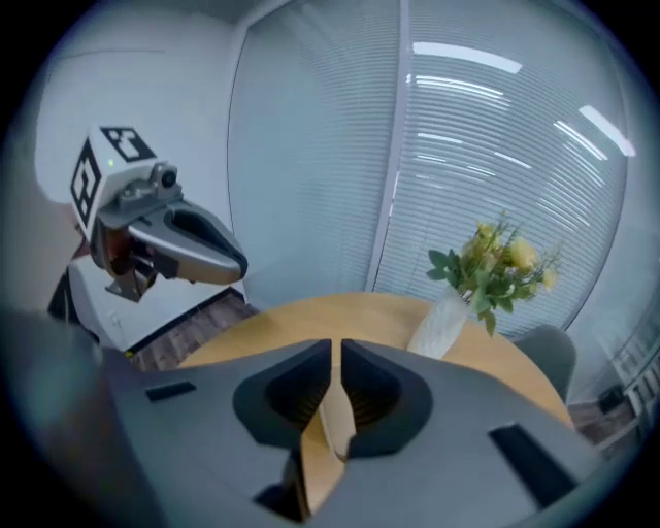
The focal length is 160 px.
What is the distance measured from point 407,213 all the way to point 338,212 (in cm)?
27.9

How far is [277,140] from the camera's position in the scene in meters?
0.63

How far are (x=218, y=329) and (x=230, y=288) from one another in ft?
1.39

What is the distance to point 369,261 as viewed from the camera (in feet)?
2.22

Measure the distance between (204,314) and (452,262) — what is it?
162.5cm

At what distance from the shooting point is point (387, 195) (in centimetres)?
52.4

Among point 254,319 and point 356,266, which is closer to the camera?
point 254,319

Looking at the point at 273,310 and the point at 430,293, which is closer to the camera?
the point at 273,310

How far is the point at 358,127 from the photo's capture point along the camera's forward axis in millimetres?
472

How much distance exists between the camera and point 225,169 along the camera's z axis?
86.2cm

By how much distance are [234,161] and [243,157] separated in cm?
11.1

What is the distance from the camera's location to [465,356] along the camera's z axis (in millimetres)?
311

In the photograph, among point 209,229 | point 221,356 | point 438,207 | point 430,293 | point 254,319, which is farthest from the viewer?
point 430,293

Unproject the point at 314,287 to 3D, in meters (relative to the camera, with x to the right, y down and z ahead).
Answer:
(-0.102, 0.142, 0.875)

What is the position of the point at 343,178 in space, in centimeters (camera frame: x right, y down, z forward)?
(4.8, -33.4, 57.9)

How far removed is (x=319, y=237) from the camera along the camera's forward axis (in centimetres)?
73.6

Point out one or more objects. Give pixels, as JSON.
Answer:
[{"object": "thin wooden wall", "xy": [335, 424]}]

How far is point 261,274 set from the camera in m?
1.07
